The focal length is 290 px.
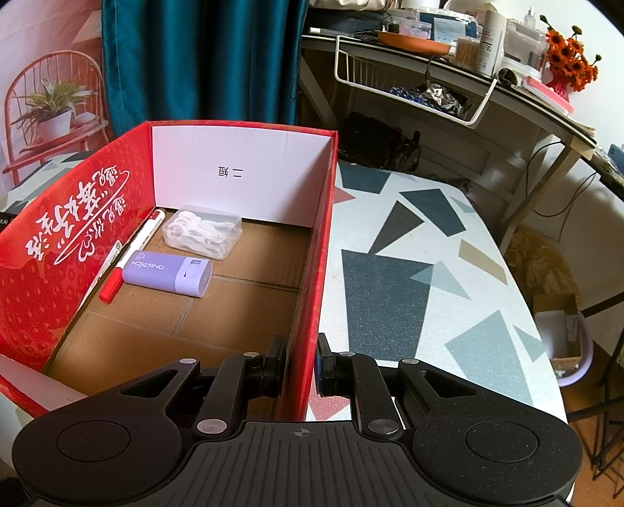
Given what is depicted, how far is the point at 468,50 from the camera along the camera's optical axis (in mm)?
378

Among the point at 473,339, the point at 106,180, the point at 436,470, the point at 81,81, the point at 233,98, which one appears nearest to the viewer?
the point at 436,470

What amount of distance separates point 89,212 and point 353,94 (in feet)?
3.57

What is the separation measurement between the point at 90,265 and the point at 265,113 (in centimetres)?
54.0

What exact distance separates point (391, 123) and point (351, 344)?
1064 millimetres

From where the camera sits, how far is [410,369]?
0.08 meters

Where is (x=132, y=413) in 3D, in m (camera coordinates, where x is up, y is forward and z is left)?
(-0.034, 0.056, 0.039)

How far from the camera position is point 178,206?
0.34 meters

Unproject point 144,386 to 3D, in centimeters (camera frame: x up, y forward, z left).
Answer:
(-3.2, 6.9, 4.3)

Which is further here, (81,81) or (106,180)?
(81,81)

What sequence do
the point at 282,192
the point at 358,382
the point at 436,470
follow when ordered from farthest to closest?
1. the point at 282,192
2. the point at 358,382
3. the point at 436,470

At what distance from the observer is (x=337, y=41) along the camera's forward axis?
0.48 metres

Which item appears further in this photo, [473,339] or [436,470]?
[473,339]

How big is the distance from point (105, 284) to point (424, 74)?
67.7 centimetres

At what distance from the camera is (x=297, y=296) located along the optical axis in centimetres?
27.5

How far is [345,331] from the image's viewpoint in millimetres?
258

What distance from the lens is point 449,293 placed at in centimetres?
30.6

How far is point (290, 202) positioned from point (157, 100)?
0.41 metres

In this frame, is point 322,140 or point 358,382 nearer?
point 358,382

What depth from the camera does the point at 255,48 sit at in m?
0.49

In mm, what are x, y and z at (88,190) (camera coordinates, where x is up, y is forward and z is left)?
(75, 211, 193)

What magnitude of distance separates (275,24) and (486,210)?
3.227 ft

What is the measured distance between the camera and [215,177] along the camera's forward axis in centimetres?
31.3
